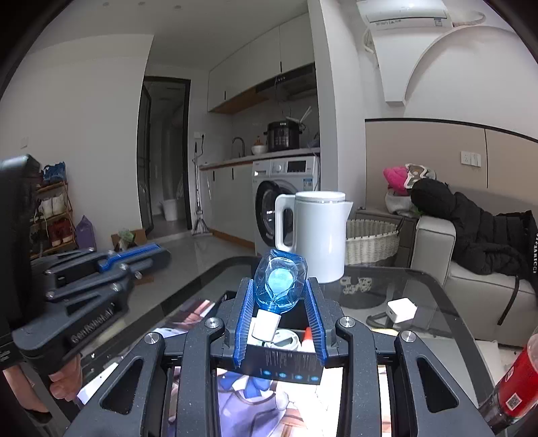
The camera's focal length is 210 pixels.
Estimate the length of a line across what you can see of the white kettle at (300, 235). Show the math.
True span ≈ 19.6 cm
Edges: (275, 235), (345, 237)
Span in pixels = sqrt((345 - 275)^2 + (237 - 235)^2) = 70 px
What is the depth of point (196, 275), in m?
1.517
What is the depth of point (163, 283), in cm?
134.5
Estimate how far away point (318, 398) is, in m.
0.201
